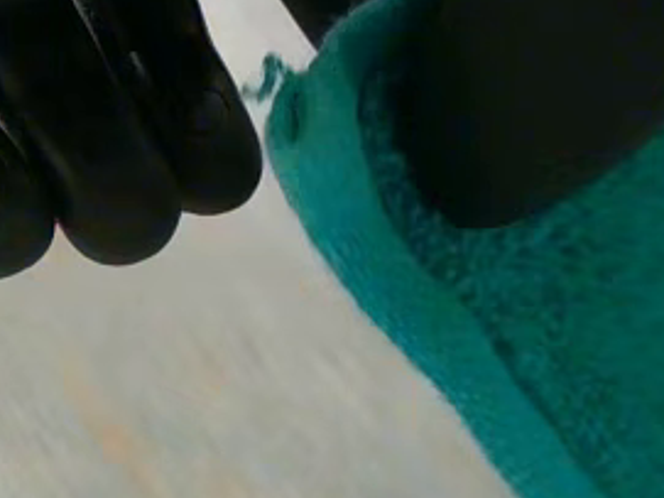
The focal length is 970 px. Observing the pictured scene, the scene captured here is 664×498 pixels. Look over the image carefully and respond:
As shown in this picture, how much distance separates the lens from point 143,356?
0.576 metres

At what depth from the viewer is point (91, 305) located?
59.0 centimetres

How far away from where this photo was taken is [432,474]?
0.537m

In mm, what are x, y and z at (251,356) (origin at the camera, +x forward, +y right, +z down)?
(568, -49, 64)

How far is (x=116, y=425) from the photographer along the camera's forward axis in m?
0.565

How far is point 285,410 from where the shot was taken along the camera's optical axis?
1.825 feet

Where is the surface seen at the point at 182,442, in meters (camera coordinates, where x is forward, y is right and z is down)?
(0.558, -0.088, 0.114)

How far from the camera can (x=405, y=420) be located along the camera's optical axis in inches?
21.55

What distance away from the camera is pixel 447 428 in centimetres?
54.4

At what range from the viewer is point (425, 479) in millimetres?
536

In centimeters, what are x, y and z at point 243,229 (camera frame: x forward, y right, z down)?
(59.1, -5.5, -1.2)

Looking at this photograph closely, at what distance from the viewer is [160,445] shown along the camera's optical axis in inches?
21.99
